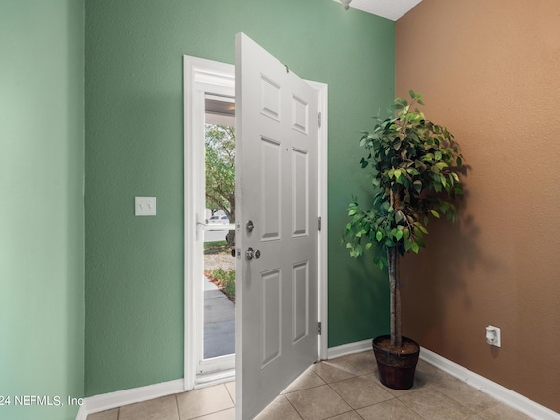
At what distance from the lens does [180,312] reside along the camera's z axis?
6.79 feet

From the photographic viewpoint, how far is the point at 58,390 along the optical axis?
4.32 feet

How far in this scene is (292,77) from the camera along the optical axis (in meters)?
2.16

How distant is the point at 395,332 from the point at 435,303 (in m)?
0.48

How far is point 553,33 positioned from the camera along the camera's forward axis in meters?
1.69

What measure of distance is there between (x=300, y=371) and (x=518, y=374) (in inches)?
51.9

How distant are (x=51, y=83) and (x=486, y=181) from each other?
2.38 meters

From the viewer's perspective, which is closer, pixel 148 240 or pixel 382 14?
pixel 148 240

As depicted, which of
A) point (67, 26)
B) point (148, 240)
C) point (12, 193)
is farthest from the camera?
point (148, 240)

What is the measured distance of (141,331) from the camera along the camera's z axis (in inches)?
78.0

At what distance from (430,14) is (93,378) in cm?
339

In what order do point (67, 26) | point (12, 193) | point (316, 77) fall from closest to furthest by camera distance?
point (12, 193), point (67, 26), point (316, 77)

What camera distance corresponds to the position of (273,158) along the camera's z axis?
1962 mm

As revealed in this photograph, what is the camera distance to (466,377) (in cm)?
214

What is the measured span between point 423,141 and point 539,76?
0.68 meters

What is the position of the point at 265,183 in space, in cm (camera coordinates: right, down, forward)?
(-9, -16, 190)

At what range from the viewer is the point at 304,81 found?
236cm

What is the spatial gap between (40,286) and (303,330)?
64.0 inches

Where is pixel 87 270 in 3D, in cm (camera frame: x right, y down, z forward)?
(-110, 34, 187)

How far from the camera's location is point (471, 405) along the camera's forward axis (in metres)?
1.88

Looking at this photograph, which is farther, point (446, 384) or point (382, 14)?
point (382, 14)

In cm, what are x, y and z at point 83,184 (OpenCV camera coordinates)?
(-112, -15, 186)

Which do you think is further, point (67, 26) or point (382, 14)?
point (382, 14)
